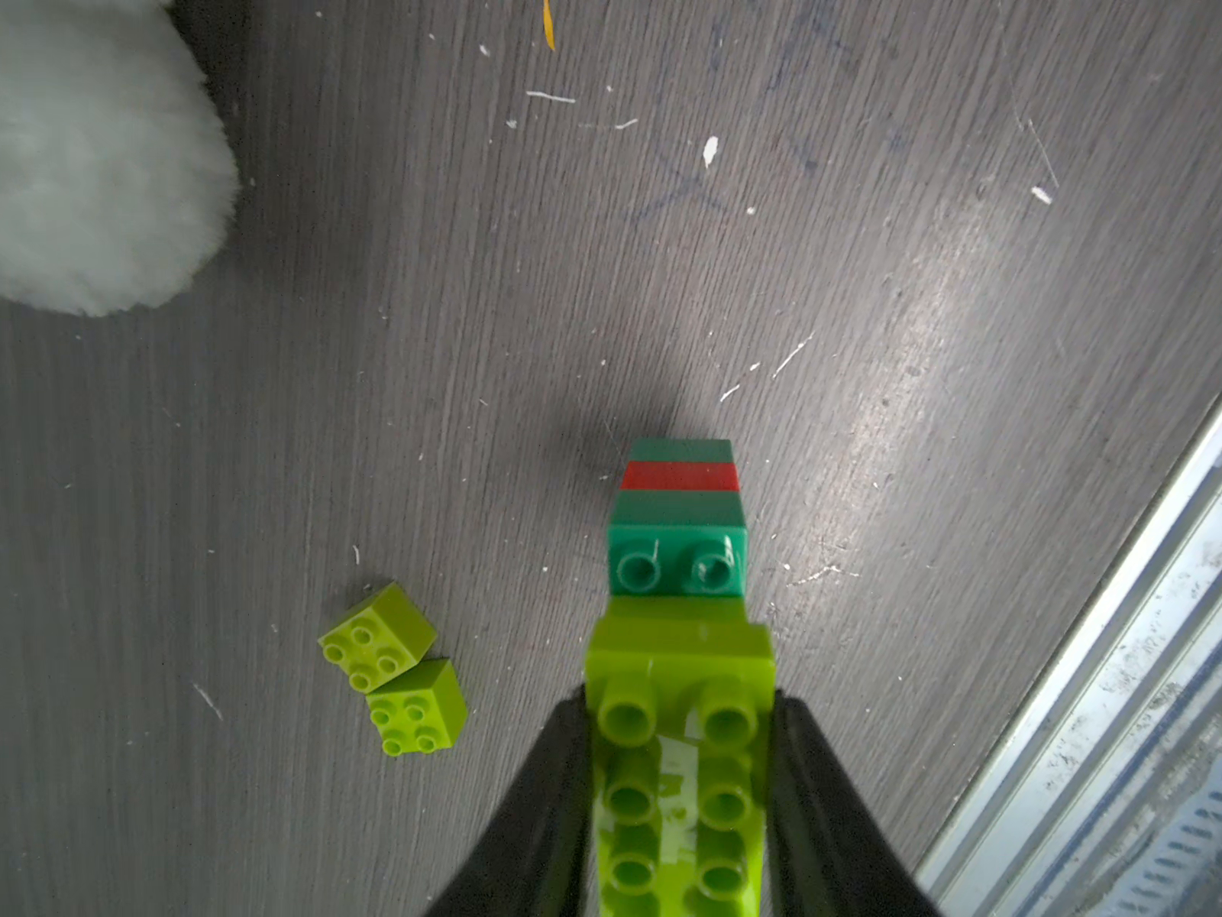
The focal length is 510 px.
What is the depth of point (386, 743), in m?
0.23
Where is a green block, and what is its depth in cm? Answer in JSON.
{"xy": [384, 635], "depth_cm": 21.8}
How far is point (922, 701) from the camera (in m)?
0.24
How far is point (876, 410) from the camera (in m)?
0.20
